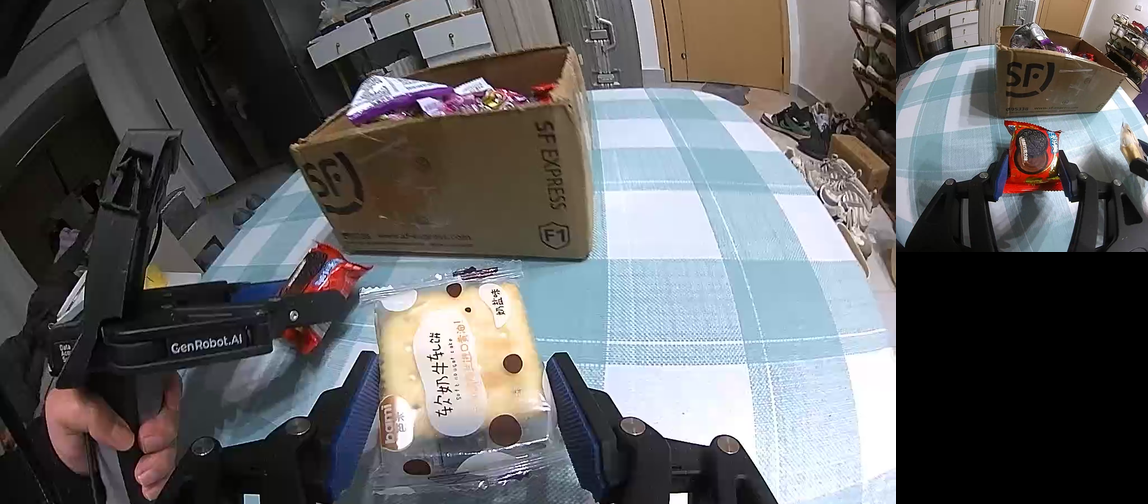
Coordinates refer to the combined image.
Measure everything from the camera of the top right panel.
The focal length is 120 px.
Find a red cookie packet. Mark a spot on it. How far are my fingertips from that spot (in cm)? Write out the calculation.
Where the fingertips would meet: at (1033, 152), depth ≈ 13.1 cm
Red cookie packet: at (1034, 155), depth ≈ 10.6 cm
Ahead = object depth − fingertip depth = 10.6 − 13.1 = -2.5 cm
Right of the fingertips ≈ 0.1 cm
Down from the fingertips ≈ -0.4 cm
Distance = √(ahead² + right² + down²) = √((-2.5)² + 0.1² + (-0.4)²) = 2.5 cm
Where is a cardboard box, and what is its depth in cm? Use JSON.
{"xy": [1052, 85], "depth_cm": 14.0}
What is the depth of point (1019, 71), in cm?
11.7
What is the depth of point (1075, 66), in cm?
12.1
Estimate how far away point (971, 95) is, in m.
0.196
